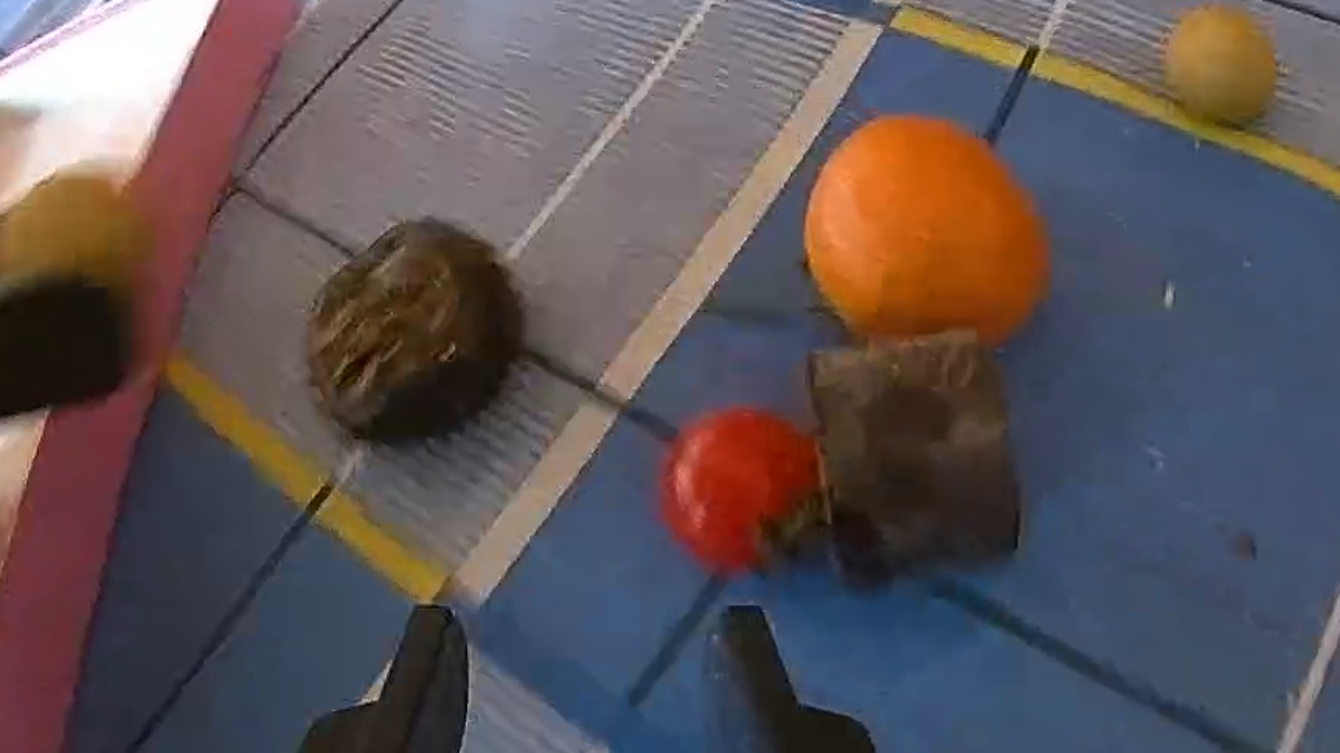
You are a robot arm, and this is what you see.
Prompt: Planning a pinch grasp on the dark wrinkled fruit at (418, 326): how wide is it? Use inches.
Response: 1.7in

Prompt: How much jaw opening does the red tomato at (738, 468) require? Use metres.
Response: 0.020m

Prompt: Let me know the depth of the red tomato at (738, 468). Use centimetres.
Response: 13.8cm

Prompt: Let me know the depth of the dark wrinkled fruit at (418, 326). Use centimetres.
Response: 17.2cm

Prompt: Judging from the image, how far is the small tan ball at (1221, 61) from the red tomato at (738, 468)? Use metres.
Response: 0.124m

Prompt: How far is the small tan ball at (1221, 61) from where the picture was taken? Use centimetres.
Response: 14.5cm

